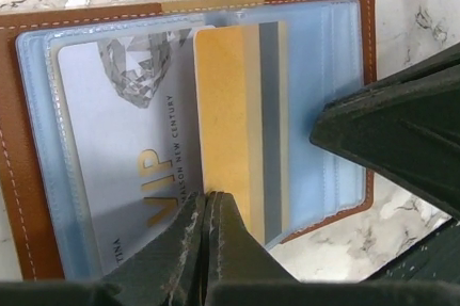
**the fingertips are the origin. camera axes are x right, y down, z forward. where is the pale VIP card, in millimeters?**
-26, -41, -3

